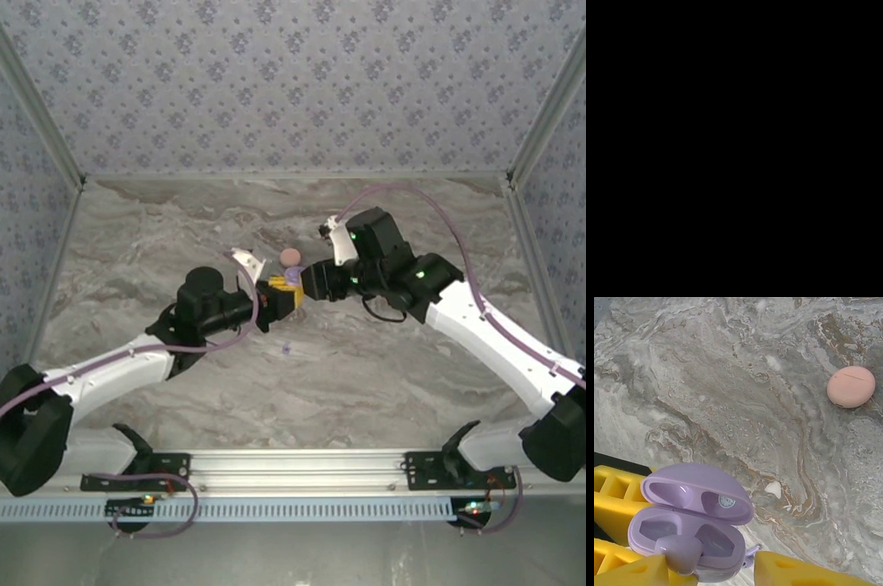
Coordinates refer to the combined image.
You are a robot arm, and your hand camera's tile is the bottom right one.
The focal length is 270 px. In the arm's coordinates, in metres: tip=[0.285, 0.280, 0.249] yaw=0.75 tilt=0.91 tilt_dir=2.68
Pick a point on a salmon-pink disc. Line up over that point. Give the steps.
Salmon-pink disc: pixel (851, 386)
Going straight down, the gripper lands at: (723, 565)
Offset right in the image ≈ 0.082 m
Offset up in the image ≈ 0.188 m
Image right, in the arm's axes = (cos(yaw), sin(yaw)) = (cos(0.75), sin(0.75)) = (0.732, 0.682)
Image up, in the arm's axes = (-sin(yaw), cos(yaw)) = (-0.682, 0.732)
Move = offset right * image right + offset up * image up = 0.082 * (0.732, 0.682) + 0.188 * (-0.682, 0.732) = (-0.068, 0.194) m
Goal = tip + move = (0.285, 0.280) + (-0.068, 0.194) = (0.217, 0.474) m
Length of the move = sqrt((-0.068)^2 + 0.194^2) = 0.206 m
Lined up before moving (within 0.02 m)? 0.206 >= 0.02, so no
